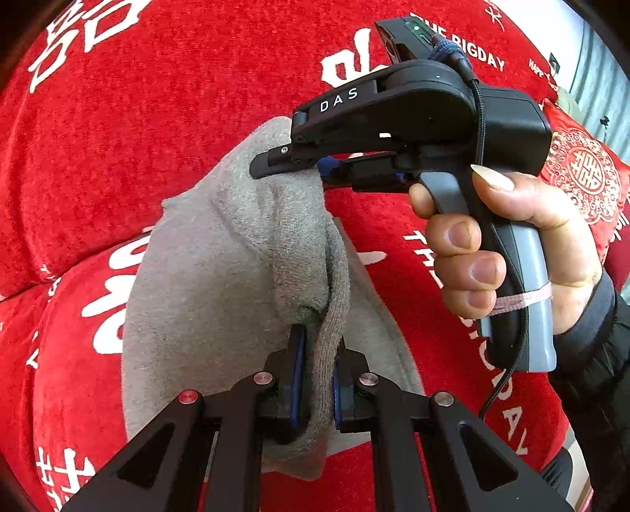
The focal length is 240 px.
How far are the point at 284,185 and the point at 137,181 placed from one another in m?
0.200

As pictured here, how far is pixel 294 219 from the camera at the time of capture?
0.442 feet

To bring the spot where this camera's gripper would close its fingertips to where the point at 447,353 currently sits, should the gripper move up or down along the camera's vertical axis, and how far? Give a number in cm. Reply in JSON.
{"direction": "down", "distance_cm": 4.4}

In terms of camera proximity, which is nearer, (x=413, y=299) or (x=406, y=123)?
(x=406, y=123)

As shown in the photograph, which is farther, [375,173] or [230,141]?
[230,141]

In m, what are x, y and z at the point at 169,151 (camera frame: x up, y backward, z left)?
(0.125, -0.204, 0.159)

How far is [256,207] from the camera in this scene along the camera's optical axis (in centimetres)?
15.5

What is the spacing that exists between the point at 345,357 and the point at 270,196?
0.111 m

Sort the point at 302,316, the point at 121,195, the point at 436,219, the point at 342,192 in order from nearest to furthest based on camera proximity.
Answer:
the point at 436,219 < the point at 302,316 < the point at 121,195 < the point at 342,192

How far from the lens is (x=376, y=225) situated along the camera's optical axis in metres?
0.301

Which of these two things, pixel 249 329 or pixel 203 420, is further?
pixel 249 329

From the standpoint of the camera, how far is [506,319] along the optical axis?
77 millimetres

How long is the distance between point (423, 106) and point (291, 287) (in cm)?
10.0

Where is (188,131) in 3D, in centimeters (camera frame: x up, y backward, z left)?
(14.4, -20.0, 13.6)

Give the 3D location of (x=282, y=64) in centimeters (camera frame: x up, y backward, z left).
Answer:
(21.9, -19.1, 3.8)

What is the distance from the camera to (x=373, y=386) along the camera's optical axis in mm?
75

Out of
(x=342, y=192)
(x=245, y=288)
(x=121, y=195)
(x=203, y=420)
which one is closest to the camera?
(x=203, y=420)

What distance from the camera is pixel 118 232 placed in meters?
0.247

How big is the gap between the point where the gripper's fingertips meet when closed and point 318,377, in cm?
3.9

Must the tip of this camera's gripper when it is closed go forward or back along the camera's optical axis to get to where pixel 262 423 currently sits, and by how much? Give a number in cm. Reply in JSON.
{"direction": "back", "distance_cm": 6.5}

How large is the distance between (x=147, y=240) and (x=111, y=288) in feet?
0.286

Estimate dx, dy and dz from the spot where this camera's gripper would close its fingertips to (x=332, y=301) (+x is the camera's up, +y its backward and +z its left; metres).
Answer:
(0.019, 0.016, -0.007)

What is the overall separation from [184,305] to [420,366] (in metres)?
0.189

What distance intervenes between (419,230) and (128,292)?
375mm

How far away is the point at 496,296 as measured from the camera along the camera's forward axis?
0.079 meters

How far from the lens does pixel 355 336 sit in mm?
161

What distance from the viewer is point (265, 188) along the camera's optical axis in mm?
157
